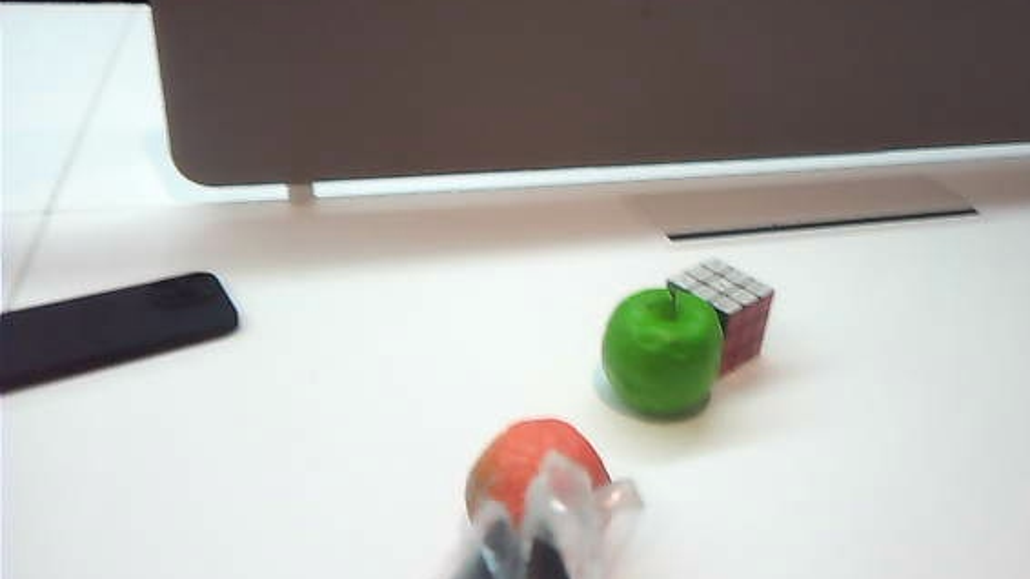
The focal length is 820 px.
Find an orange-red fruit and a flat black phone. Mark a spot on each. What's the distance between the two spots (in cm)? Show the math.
Orange-red fruit: at (532, 470), depth ≈ 39.5 cm
Flat black phone: at (110, 326), depth ≈ 55.0 cm
Offset across the image ≈ 29.6 cm
Depth offset = 55.0 - 39.5 = 15.5 cm
Total distance = sqrt(offset across the image^2 + depth offset^2) = sqrt(29.6^2 + 15.5^2) = 33.4 cm
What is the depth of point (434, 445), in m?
0.499
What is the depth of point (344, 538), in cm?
43.2
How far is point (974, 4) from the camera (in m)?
0.904
